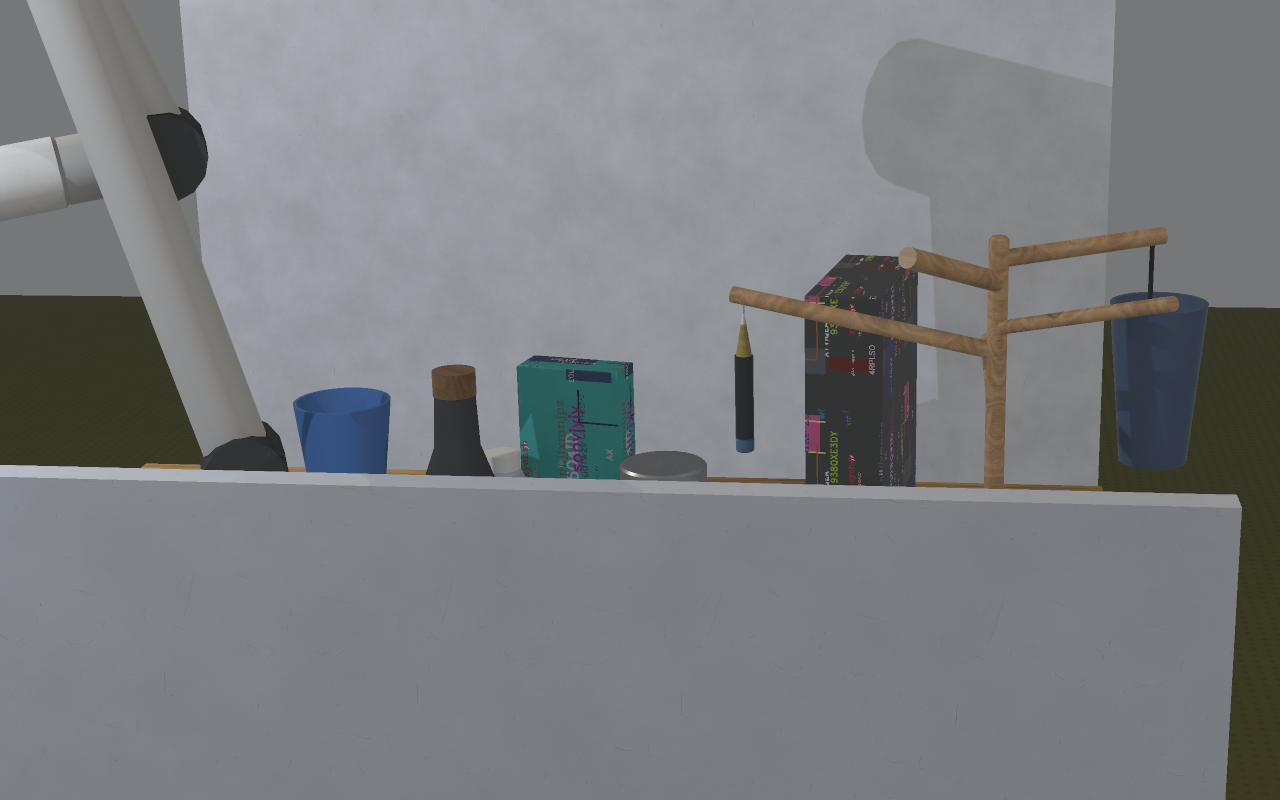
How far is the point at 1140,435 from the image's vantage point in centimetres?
140.9

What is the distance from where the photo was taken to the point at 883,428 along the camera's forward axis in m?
1.66

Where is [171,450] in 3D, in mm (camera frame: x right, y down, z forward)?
(-1118, 120, 4867)

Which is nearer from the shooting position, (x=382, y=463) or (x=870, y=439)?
(x=870, y=439)

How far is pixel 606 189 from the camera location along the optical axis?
6.738 feet

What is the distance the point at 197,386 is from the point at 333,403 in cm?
36.6

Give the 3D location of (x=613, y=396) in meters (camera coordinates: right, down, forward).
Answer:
(-0.022, -0.003, 1.658)

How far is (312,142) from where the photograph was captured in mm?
2089

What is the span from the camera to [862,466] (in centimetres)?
166.5

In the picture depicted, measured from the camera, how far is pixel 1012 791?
40.92 inches

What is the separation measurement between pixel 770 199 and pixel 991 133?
225mm

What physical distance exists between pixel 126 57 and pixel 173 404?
396.4 centimetres

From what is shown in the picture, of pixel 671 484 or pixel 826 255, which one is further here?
pixel 826 255

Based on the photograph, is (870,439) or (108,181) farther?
(870,439)

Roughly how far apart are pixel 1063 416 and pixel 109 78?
1.05 m

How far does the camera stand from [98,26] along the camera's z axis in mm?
1368

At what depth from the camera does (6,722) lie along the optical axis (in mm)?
1123
